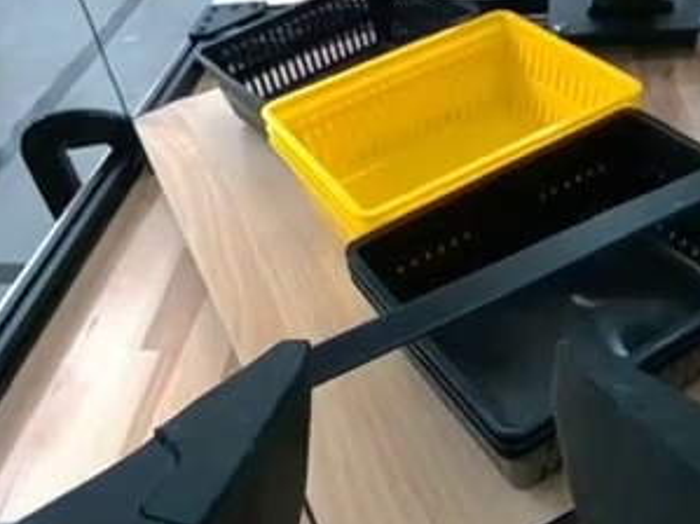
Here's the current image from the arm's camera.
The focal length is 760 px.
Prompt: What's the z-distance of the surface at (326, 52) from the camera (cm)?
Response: about 57.7 cm

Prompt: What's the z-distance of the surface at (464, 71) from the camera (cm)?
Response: about 41.3 cm

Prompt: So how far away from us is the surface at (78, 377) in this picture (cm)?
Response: about 43.2 cm

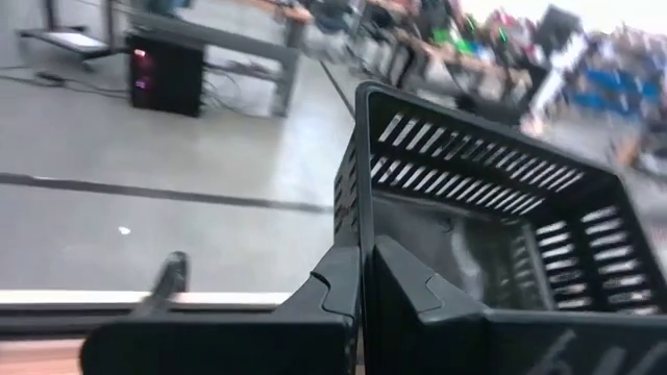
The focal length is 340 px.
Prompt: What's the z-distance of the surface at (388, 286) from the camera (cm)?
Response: about 7.6 cm

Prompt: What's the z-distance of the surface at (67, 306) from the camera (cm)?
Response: about 27.0 cm

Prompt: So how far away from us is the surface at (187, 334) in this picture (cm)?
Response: about 3.4 cm

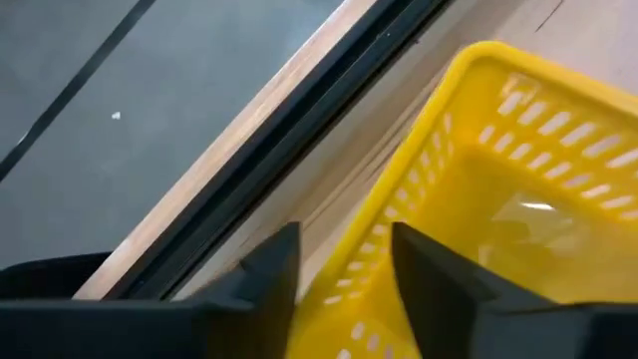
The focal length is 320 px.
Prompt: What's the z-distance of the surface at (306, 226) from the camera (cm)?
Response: about 15.3 cm

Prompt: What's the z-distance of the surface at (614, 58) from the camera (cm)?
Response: about 12.8 cm

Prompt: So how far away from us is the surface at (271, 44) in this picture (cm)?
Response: about 122.5 cm

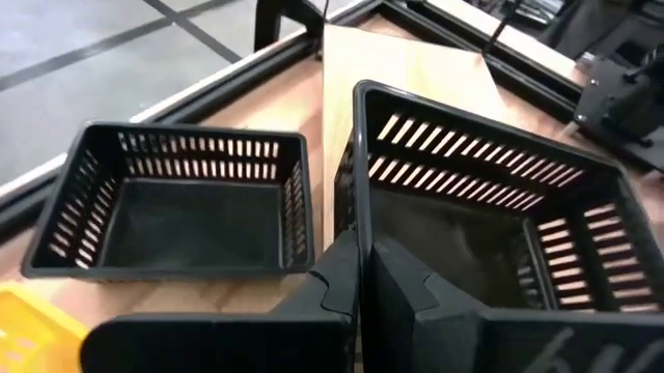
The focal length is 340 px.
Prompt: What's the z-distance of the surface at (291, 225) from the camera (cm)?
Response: about 25.8 cm

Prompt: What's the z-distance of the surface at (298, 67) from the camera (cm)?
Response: about 38.3 cm

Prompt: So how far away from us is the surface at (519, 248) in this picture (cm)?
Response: about 19.9 cm

